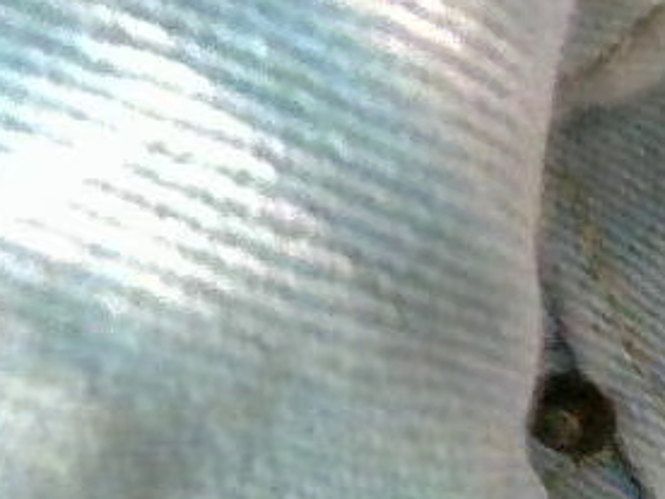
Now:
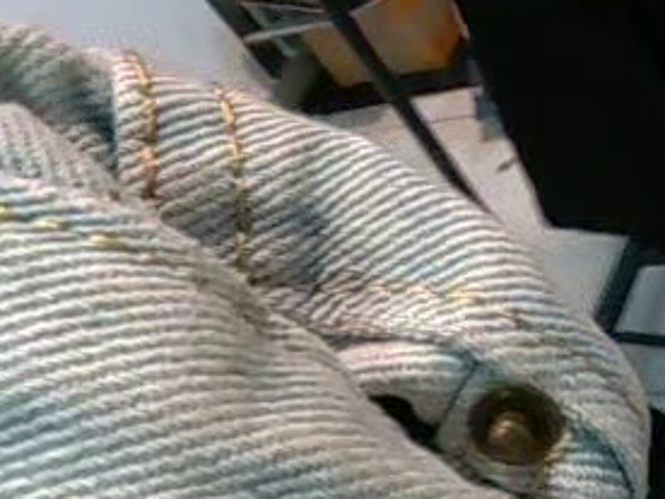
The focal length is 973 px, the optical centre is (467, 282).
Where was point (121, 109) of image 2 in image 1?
moved
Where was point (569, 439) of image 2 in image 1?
moved
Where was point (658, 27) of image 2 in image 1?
out of view
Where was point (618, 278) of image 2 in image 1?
hidden
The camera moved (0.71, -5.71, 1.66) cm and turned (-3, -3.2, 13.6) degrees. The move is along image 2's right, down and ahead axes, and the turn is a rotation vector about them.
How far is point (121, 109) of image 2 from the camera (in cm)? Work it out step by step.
Match in image 1: it moved, so can't triangulate
Depth ≈ 7.9 cm
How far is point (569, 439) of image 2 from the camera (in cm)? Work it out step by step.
Match in image 1: it moved, so can't triangulate
Depth ≈ 7.6 cm
